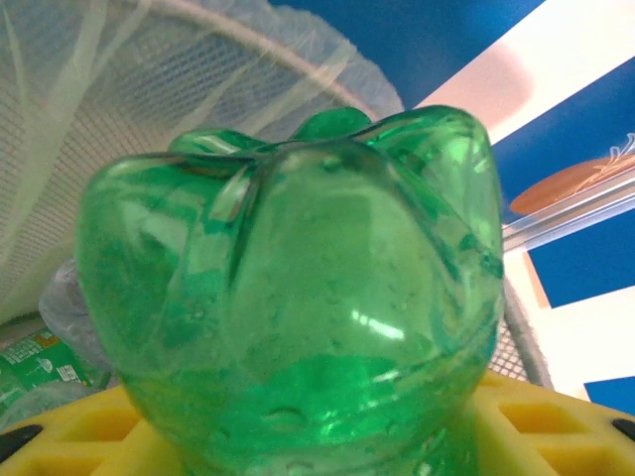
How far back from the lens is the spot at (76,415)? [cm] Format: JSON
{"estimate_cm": 6.8}
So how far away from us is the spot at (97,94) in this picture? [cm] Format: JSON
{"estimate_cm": 12.6}
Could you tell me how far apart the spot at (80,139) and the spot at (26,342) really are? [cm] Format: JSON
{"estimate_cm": 17.7}
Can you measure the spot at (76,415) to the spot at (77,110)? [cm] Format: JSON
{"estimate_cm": 10.2}
